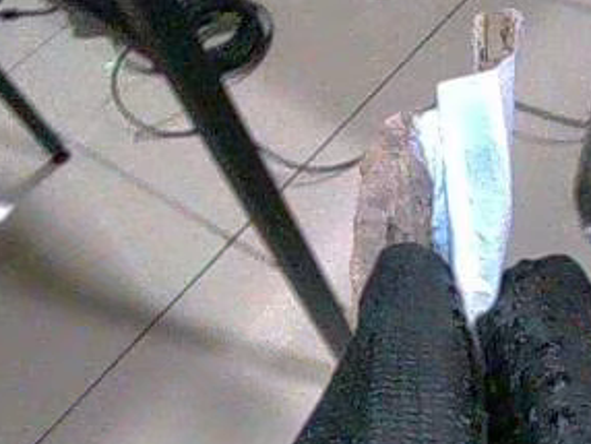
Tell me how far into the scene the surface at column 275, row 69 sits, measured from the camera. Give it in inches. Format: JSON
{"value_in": 44.8}
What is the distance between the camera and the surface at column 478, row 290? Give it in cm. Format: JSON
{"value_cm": 9.4}
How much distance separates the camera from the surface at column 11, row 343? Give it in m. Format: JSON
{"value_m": 0.994}
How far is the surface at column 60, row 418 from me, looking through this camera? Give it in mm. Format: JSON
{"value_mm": 918}
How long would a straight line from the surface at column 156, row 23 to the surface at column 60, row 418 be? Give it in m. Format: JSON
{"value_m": 0.585}
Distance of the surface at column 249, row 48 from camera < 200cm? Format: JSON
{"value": true}
